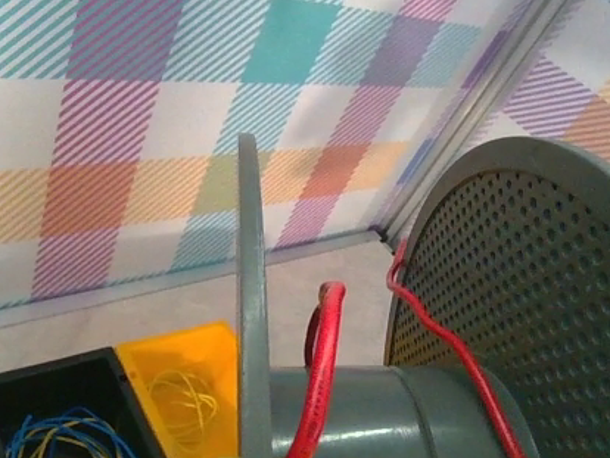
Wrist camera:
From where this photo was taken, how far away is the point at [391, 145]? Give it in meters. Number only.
0.840
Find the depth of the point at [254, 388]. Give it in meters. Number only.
0.069
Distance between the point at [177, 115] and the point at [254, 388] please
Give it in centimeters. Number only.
51.2
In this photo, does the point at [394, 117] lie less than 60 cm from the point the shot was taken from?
No
